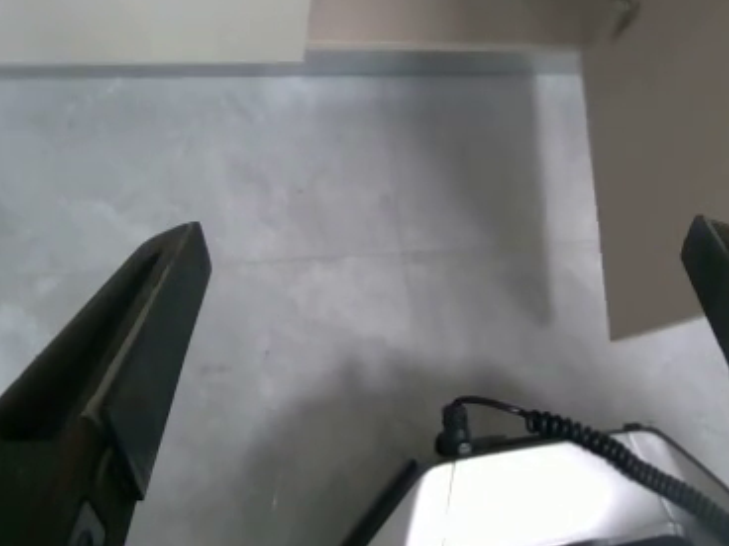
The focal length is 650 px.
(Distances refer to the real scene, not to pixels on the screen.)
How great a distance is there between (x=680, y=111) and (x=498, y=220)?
29.2 centimetres

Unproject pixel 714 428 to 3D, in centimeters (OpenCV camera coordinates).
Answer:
(49.5, 22.1, 88.2)

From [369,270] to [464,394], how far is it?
0.204 metres

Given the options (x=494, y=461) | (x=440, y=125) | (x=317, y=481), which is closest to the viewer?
(x=494, y=461)

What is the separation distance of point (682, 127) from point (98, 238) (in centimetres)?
68.3

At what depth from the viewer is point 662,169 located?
0.683 m

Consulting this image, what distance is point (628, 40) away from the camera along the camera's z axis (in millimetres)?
750

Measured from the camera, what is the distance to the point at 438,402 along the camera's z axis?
81.8cm

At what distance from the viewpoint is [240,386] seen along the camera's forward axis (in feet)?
2.585

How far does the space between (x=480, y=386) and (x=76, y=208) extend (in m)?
0.552

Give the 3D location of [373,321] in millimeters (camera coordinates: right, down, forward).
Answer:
(10, 62, 831)

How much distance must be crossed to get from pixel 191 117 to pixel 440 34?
1.115ft

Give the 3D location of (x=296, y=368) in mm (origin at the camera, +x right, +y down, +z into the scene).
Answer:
(-86, 119, 804)

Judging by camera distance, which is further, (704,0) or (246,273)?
(246,273)

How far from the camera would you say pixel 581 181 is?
3.035 feet

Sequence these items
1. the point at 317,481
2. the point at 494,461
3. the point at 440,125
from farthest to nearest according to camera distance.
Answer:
the point at 440,125 > the point at 317,481 > the point at 494,461

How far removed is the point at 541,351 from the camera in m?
0.856

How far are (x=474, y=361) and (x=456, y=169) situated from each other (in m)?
0.270

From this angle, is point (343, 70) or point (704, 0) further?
point (343, 70)

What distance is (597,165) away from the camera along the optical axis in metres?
0.800

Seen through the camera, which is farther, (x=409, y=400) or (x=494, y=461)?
(x=409, y=400)

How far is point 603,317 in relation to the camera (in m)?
0.881

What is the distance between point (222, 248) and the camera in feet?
2.675
